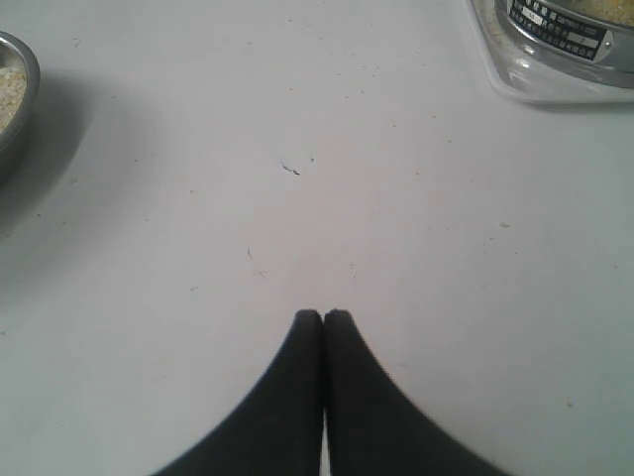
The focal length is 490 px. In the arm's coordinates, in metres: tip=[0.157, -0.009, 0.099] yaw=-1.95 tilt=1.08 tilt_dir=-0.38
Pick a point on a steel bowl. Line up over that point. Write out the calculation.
Steel bowl: at (16, 55)
Spot straight below the gripper: (317, 466)
Offset right in the picture ≈ -0.217 m
Offset up in the picture ≈ 0.267 m
Picture right, in the arm's axes = (cos(yaw), sin(yaw)) = (cos(-1.95), sin(-1.95)) = (-0.370, -0.929)
Picture up, in the arm's axes = (-sin(yaw), cos(yaw)) = (0.929, -0.370)
Move = offset right × picture right + offset up × picture up = -0.217 × (-0.370, -0.929) + 0.267 × (0.929, -0.370) = (0.328, 0.103) m
Goal = tip + move = (0.157, -0.009) + (0.328, 0.103) = (0.485, 0.094) m
Length of the move = √(0.328² + 0.103²) = 0.344 m
Lined up to begin with (within 0.02 m)? 0.344 ≥ 0.02, so no
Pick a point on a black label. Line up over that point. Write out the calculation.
Black label: at (580, 39)
Spot straight below the gripper: (317, 466)
Offset right in the picture ≈ 0.184 m
Offset up in the picture ≈ 0.265 m
Picture right, in the arm's axes = (cos(yaw), sin(yaw)) = (cos(-1.95), sin(-1.95)) = (-0.370, -0.929)
Picture up, in the arm's axes = (-sin(yaw), cos(yaw)) = (0.929, -0.370)
Move = offset right × picture right + offset up × picture up = 0.184 × (-0.370, -0.929) + 0.265 × (0.929, -0.370) = (0.178, -0.269) m
Goal = tip + move = (0.157, -0.009) + (0.178, -0.269) = (0.335, -0.278) m
Length of the move = √(0.178² + (-0.269)²) = 0.323 m
Lined up to begin with (within 0.02 m)? 0.323 ≥ 0.02, so no
